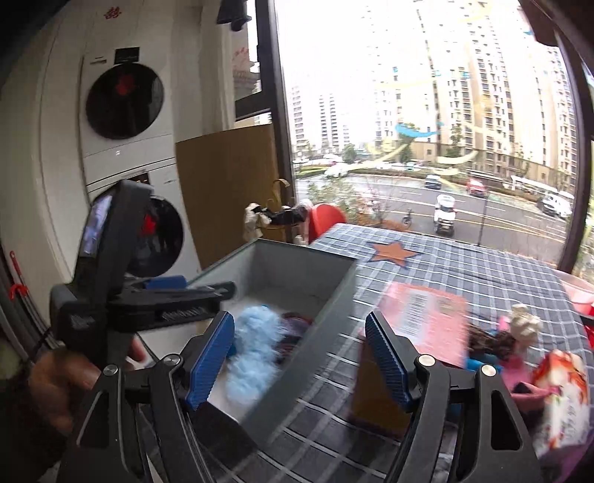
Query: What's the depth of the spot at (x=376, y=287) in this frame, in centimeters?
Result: 43.0cm
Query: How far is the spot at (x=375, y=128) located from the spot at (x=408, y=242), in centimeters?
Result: 73.3cm
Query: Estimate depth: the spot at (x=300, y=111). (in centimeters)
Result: 117.0cm
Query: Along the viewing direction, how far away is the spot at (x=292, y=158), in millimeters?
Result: 1320mm
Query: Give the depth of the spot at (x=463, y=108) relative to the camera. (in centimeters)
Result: 67.4cm
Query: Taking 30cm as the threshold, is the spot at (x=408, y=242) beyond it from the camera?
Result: yes
